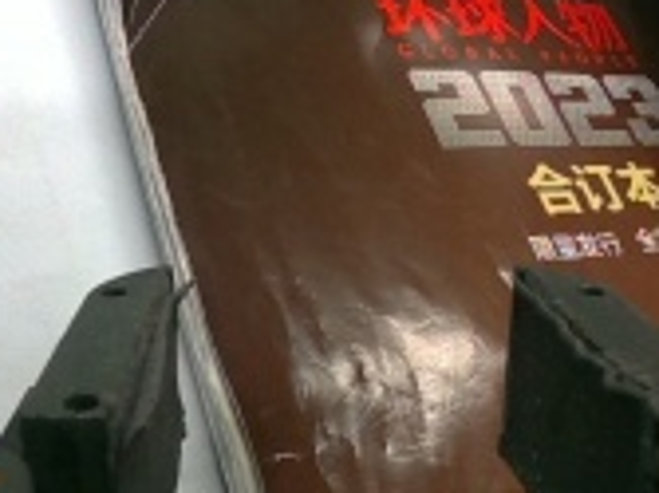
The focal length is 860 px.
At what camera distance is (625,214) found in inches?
7.96

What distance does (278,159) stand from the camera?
0.167m

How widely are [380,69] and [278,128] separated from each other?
0.035m

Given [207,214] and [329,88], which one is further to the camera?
[329,88]

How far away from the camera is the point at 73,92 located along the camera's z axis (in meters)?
0.164

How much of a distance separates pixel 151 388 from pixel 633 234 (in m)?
0.145

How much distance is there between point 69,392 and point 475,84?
15.2 cm

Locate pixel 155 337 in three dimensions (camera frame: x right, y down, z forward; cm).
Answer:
(-1.8, 1.0, 8.9)

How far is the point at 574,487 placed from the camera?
0.285ft

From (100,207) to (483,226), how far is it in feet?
0.257

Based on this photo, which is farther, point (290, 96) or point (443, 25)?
point (443, 25)

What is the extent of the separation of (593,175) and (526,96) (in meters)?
0.025

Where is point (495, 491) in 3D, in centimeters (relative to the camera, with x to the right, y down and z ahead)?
(2.8, 4.2, 14.6)

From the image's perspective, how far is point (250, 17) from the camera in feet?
0.610

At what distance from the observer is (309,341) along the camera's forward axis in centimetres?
14.8

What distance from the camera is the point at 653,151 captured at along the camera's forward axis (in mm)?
220

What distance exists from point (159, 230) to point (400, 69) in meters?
0.076

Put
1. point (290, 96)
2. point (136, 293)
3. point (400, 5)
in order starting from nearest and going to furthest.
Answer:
point (136, 293), point (290, 96), point (400, 5)

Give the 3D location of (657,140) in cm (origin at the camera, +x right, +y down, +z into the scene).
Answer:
(8.2, -2.7, 22.3)

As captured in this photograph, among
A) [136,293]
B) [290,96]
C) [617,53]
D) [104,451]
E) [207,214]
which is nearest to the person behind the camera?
[104,451]

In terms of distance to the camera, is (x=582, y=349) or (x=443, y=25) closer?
(x=582, y=349)

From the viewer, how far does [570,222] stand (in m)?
0.193

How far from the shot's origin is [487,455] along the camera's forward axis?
150mm
